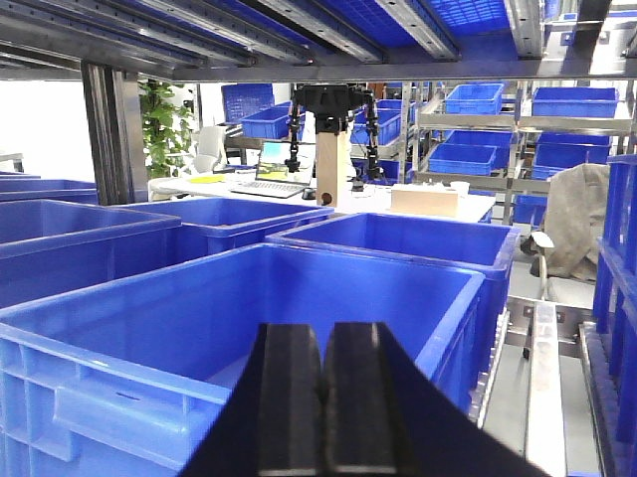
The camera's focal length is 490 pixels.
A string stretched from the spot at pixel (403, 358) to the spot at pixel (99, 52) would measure 102 cm.
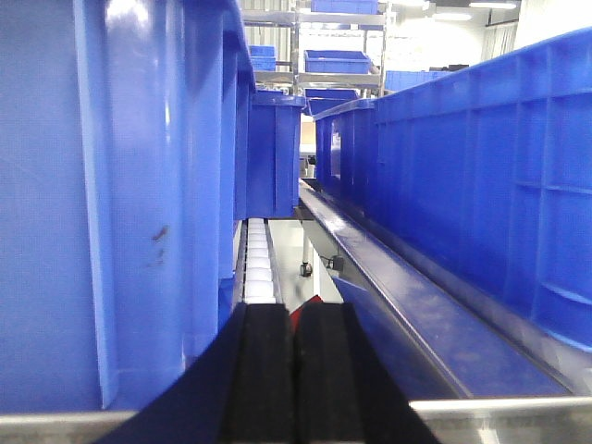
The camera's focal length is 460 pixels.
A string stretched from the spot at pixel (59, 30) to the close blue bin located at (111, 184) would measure 5 cm.
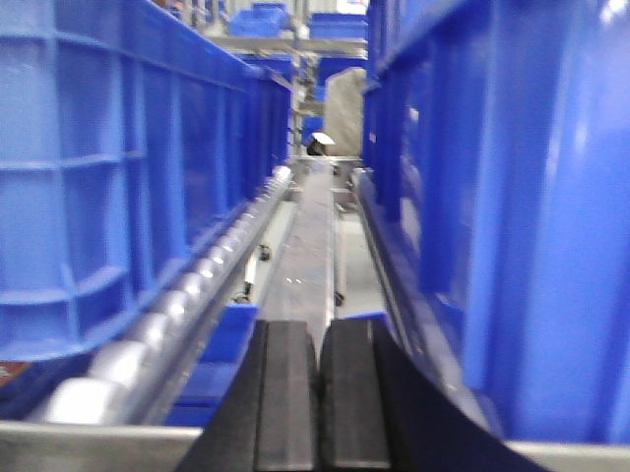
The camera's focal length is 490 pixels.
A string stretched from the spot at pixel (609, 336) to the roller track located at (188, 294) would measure 26 cm.
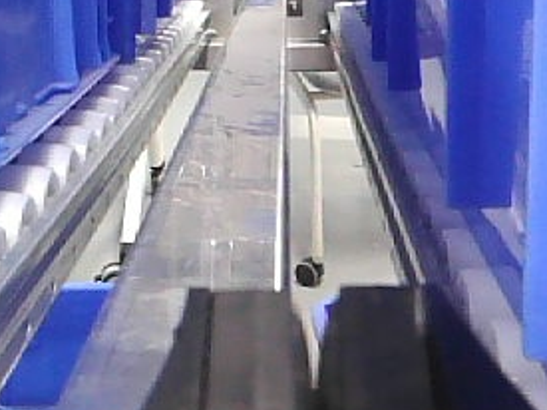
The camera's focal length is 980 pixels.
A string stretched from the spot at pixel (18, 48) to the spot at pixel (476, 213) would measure 21 cm.
